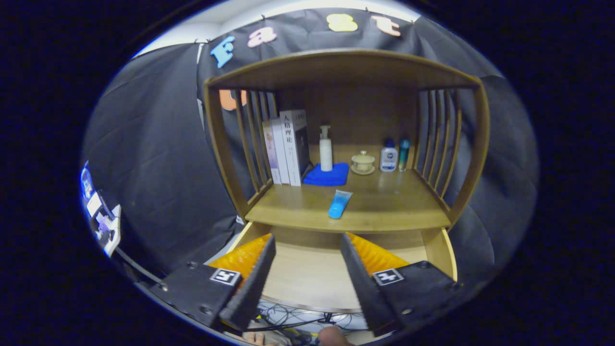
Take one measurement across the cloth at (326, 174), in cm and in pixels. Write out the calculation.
Physical span ~ 13.7 cm
Endpoints: (307, 174), (347, 174)
Span in the image = 347 - 307 = 40 px
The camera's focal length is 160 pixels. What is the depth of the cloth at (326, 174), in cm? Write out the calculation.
Depth = focal length * physical span / span in the image = 160 * 13.7 / 40 = 54.8 cm
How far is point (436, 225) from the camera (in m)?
0.250
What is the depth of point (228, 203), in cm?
117.7
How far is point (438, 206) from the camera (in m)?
0.303
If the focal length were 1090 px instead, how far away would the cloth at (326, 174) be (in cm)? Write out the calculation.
Depth = focal length * physical span / span in the image = 1090 * 13.7 / 40 = 373.3 cm
